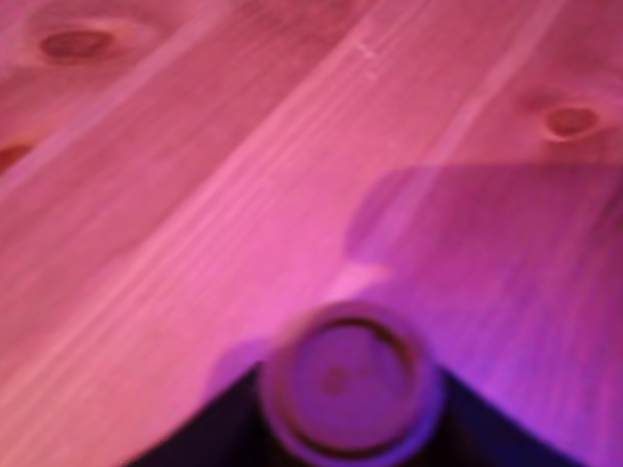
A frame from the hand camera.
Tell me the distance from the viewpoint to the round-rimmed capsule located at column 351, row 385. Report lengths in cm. 9.5 centimetres, roughly.
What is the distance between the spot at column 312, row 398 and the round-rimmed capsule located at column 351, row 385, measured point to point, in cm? approx 0.6 centimetres
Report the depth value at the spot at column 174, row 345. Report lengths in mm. Approximately 142 millimetres.
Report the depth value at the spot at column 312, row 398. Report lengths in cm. Approximately 9.4 centimetres.
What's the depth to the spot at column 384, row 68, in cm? The spot at column 384, row 68 sits about 19.5 centimetres away.
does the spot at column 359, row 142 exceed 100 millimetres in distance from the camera Yes
